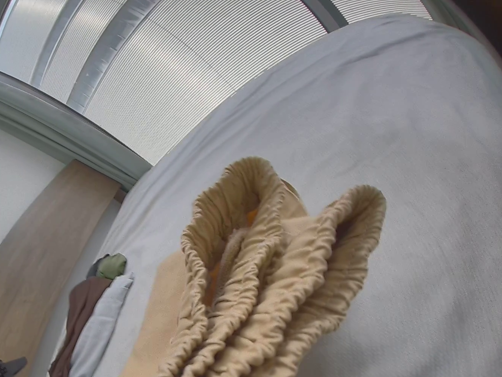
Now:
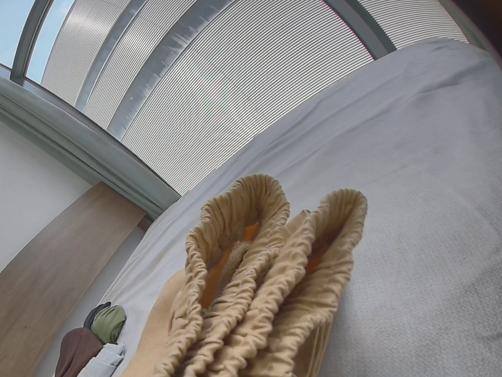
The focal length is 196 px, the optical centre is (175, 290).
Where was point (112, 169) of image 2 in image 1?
[85, 145]
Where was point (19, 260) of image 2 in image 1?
[8, 241]
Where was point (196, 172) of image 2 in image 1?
[165, 140]
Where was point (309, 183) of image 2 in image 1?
[252, 137]
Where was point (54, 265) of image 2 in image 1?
[42, 240]
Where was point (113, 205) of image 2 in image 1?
[89, 179]
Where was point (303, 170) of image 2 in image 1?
[249, 129]
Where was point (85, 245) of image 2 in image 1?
[69, 219]
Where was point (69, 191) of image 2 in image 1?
[45, 171]
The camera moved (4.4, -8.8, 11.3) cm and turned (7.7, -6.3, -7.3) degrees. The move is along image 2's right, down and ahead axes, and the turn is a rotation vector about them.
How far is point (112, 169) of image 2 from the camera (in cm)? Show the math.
In image 1: (85, 145)
Lens distortion: too large to triangulate
Estimated depth ≈ 104.1 cm
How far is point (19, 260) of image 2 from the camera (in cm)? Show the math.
In image 1: (8, 241)
Lens distortion: too large to triangulate
Estimated depth ≈ 78.8 cm
